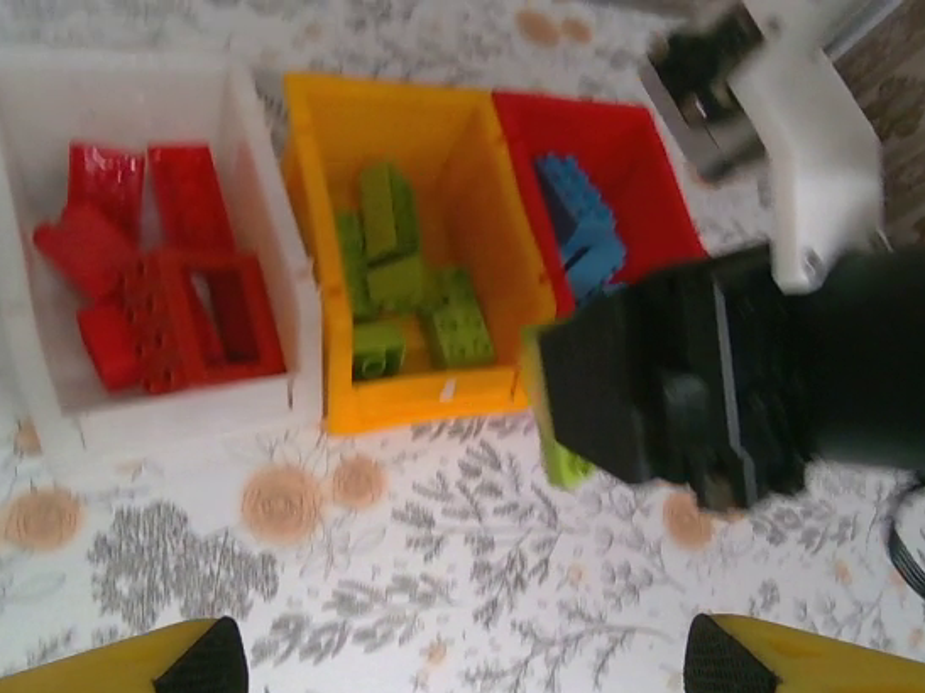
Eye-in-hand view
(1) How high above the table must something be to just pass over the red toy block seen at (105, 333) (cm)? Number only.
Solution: 3.4
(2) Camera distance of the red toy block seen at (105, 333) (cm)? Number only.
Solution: 30.0
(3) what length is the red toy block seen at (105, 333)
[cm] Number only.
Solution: 4.1
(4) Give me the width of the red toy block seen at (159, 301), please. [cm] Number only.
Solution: 6.2
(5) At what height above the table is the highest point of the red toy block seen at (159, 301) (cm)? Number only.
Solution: 6.6
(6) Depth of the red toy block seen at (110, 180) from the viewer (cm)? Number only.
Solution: 33.0
